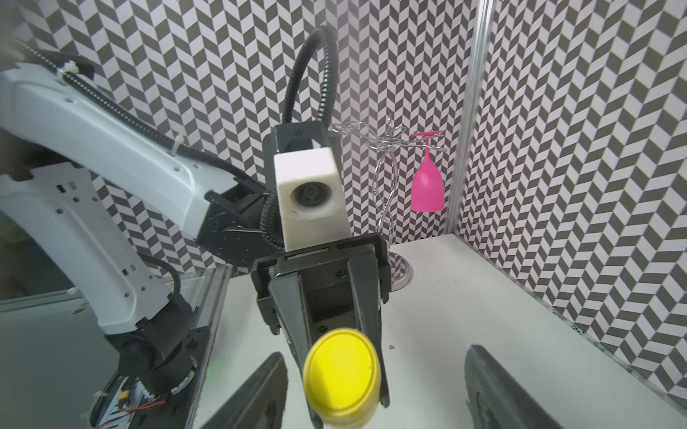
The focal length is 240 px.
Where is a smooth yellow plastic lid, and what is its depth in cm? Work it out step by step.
Location: (342, 370)
Edge pixels: (303, 372), (380, 372)
Size in pixels = 380 - 303 = 77 px
Real size ≈ 3.3 cm
Depth = focal length * real size / size in pixels = 240 * 3.3 / 77 = 10.3 cm
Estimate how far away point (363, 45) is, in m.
0.573
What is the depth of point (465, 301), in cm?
58.9
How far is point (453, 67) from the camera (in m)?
0.659
